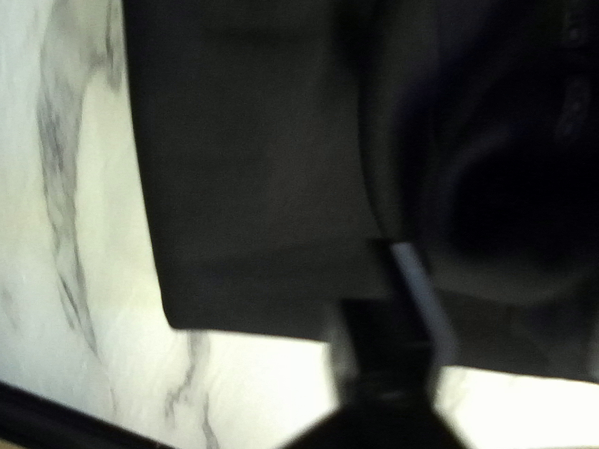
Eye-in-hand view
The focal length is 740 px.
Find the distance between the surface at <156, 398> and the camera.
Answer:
12.5 in
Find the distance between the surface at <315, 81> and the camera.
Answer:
8.5 in
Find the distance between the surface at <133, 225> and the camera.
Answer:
10.8 in
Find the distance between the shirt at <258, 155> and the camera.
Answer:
8.9 in
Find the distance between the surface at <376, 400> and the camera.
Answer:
4.2 in
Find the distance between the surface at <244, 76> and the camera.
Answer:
8.6 in
